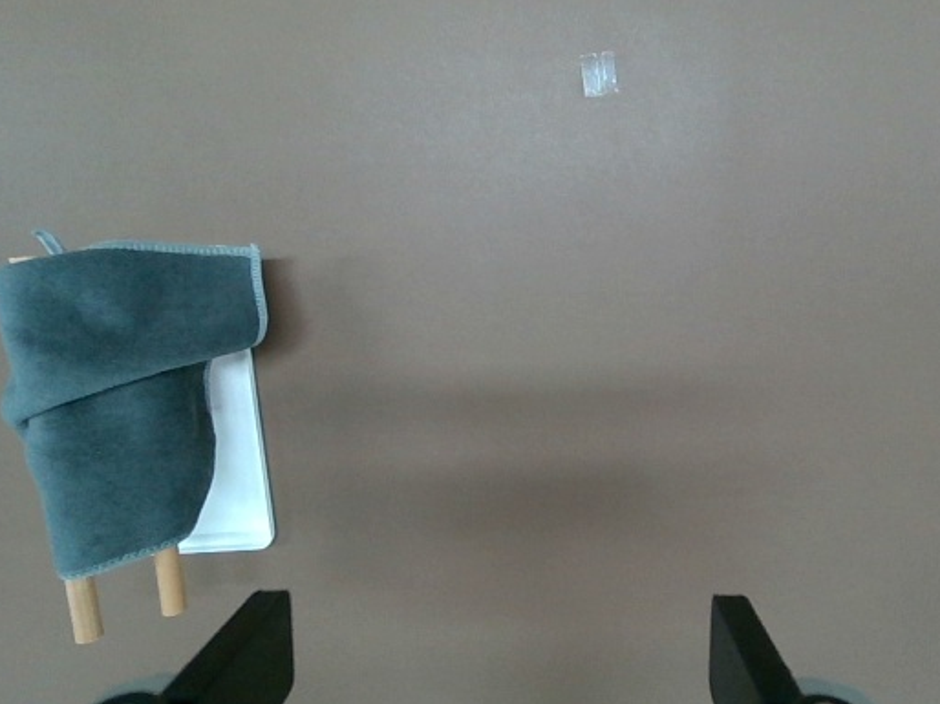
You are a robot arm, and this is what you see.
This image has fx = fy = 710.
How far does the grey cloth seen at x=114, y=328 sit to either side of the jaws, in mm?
Left by 250 millimeters.
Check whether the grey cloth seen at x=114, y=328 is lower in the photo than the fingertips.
No.
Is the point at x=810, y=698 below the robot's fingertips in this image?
Yes.
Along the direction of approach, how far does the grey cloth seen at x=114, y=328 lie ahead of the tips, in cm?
Roughly 26.1 centimeters.
